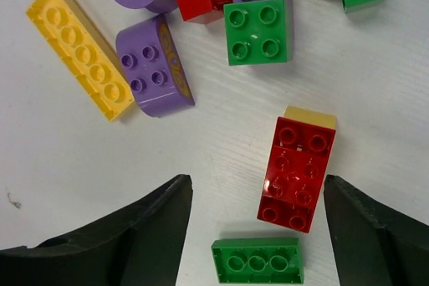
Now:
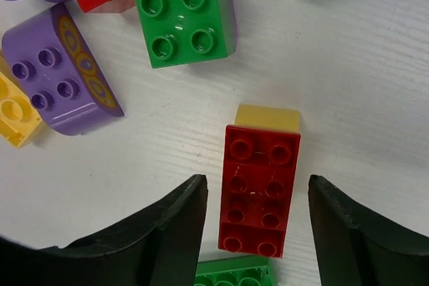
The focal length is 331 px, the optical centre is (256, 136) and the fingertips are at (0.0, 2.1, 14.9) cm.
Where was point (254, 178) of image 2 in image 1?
[295, 161]
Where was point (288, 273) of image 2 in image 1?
[313, 259]
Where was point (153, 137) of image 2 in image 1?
[215, 125]
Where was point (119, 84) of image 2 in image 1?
[194, 80]
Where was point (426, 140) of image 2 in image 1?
out of view
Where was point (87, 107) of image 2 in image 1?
[170, 94]
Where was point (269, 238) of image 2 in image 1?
[300, 213]
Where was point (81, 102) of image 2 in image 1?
[166, 89]
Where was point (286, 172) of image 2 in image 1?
[320, 159]
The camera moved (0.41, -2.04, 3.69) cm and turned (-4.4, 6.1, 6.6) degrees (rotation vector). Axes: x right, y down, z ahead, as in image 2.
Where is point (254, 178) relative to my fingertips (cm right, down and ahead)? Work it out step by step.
Same point in image 1: (295, 161)
Lens distortion: small
With the camera's turn undone = (295, 161) rotated by (4.4, -6.1, -6.6) degrees = (261, 133)
Disparity in y = 133 − 178 = -45 px
Pixels from centre = 133 − 136 = -3 px
Depth = (focal length × move down − pixels from centre × move ahead) ÷ disparity = (331 × (-2.04) − (-3) × 3.69) ÷ (-45) = (-675.24 − (-11.07)) ÷ (-45) = -664.17 ÷ (-45) = 14.8 cm
Right of the camera = (x − centre x) × depth ÷ focal length = (254 − 256) × 14.8 ÷ 331 = -0.1 cm
Down from the camera = (y − centre y) × depth ÷ focal length = (178 − 136) × 14.8 ÷ 331 = 1.9 cm
Offset = (right, down, depth) − fingertips = (-0.1, 1.9, 14.8) − (0.0, 2.1, 14.9) = (-0.1, -0.2, -0.1) cm
Would the fingertips close on that exact spot? yes
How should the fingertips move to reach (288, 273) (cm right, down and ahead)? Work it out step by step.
Same point in image 1: (313, 259)
Lens distortion: small
With the camera's turn undone = (313, 259) rotated by (4.4, -6.1, -6.6) degrees = (288, 224)
Disparity in y = 224 − 273 = -49 px
Pixels from centre = 224 − 136 = 88 px
Depth = (focal length × move down − pixels from centre × move ahead) ÷ disparity = (331 × (-2.04) − 88 × 3.69) ÷ (-49) = (-675.24 − 324.72) ÷ (-49) = -999.96 ÷ (-49) = 20.4 cm
Right of the camera = (x − centre x) × depth ÷ focal length = (288 − 256) × 20.4 ÷ 331 = 2.0 cm
Down from the camera = (y − centre y) × depth ÷ focal length = (273 − 136) × 20.4 ÷ 331 = 8.4 cm
Offset = (right, down, depth) − fingertips = (2.0, 8.4, 20.4) − (0.0, 2.1, 14.9) = (2.0, 6.3, 5.5) cm
Would the fingertips close on that exact spot? no
